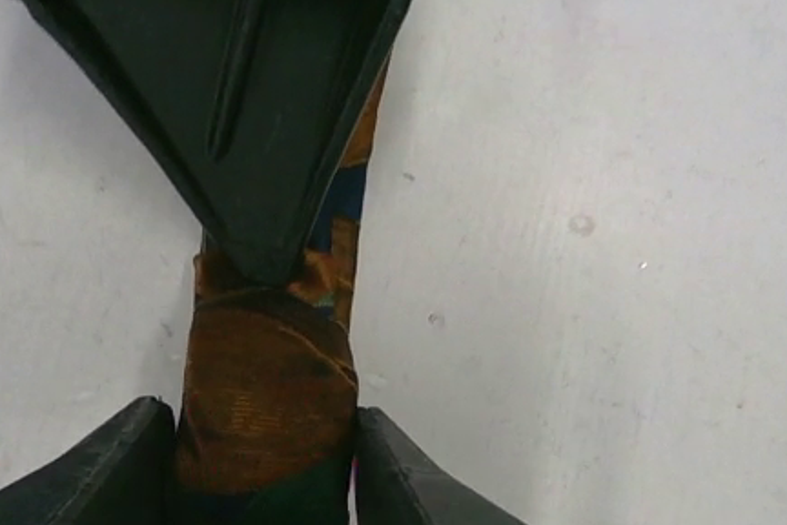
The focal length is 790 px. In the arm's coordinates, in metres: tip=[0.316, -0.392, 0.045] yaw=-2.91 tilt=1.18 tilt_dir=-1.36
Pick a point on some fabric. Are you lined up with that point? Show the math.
Fabric: pixel (270, 383)
Spot straight below the gripper: (258, 420)
Error right in the image ≈ 0.001 m
Error up in the image ≈ 0.005 m
Image right, in the arm's axes = (cos(yaw), sin(yaw)) = (cos(-2.91), sin(-2.91)) = (-0.973, -0.230)
Image up, in the arm's axes = (-sin(yaw), cos(yaw)) = (0.230, -0.973)
Move = error right × image right + error up × image up = 0.001 × (-0.973, -0.230) + 0.005 × (0.230, -0.973) = (0.000, -0.005) m
Target = tip + move = (0.316, -0.392) + (0.000, -0.005) = (0.316, -0.397) m
Length of the move = √(0.000² + (-0.005)²) = 0.005 m
Lined up (within 0.02 m)? 0.005 < 0.02, so yes
